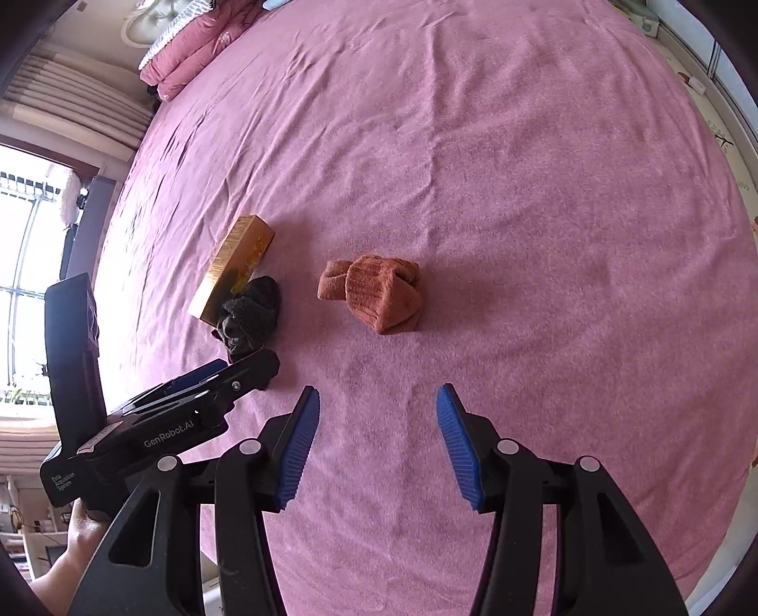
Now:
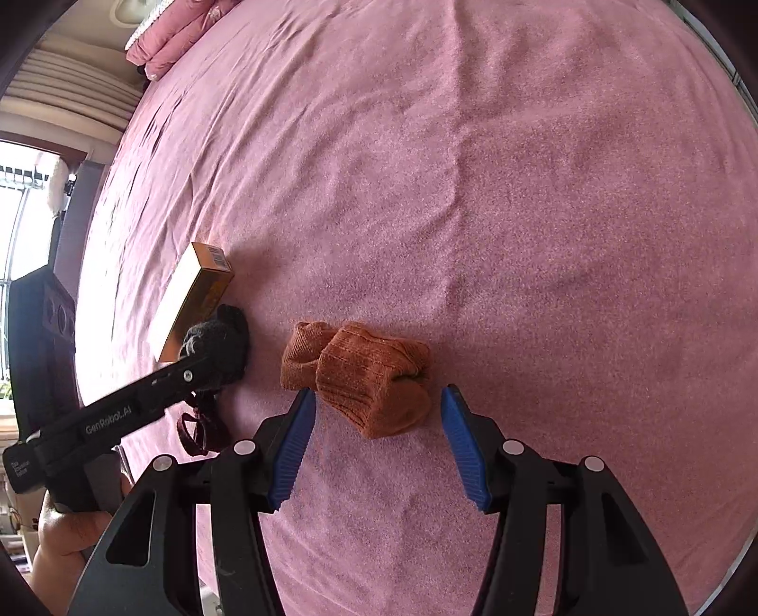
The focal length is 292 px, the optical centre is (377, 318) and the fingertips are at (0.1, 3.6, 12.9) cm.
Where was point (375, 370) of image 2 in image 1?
[384, 270]
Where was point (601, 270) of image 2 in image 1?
[529, 213]
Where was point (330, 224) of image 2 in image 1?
[348, 205]
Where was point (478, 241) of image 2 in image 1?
[446, 205]
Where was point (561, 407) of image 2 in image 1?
[514, 304]
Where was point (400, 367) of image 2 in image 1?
[400, 268]
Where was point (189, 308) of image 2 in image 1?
[227, 277]
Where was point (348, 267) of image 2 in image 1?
[362, 230]
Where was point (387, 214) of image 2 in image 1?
[388, 195]
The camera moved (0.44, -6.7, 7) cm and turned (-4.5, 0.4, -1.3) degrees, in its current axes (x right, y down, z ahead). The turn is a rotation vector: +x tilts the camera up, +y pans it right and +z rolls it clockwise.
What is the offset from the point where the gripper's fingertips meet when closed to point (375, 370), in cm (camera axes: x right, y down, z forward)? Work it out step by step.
In image 1: (384, 270)
Lens distortion: small
Without the rotation = (384, 270) rotated by (4.5, -0.4, 1.3) degrees = (383, 246)
Shift in y = 246 − 370 = -124 px
Pixels from centre = 246 − 318 = -72 px
Depth = (focal length × move down − pixels from centre × move ahead) ÷ shift = (292 × (-6.7) − (-72) × 7) ÷ (-124) = (-1956.4 − (-504)) ÷ (-124) = -1452.4 ÷ (-124) = 11.7 cm
Right of the camera = (x − centre x) × depth ÷ focal length = (375 − 377) × 11.7 ÷ 292 = -0.1 cm
Down from the camera = (y − centre y) × depth ÷ focal length = (370 − 318) × 11.7 ÷ 292 = 2.1 cm
Offset = (right, down, depth) − fingertips = (-0.1, 2.1, 11.7) − (0.1, 3.6, 12.9) = (-0.2, -1.5, -1.2) cm
Between the fingers? maybe
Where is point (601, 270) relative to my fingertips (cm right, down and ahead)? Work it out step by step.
In image 1: (529, 213)
Lens distortion: too large to triangulate
Estimated depth ≈ 11.1 cm
Right of the camera ≈ 11.1 cm
Down from the camera ≈ -2.4 cm
Offset = (right, down, depth) − fingertips = (11.1, -2.4, 11.1) − (0.1, 3.6, 12.9) = (11.0, -6.0, -1.8) cm
Between the fingers? no
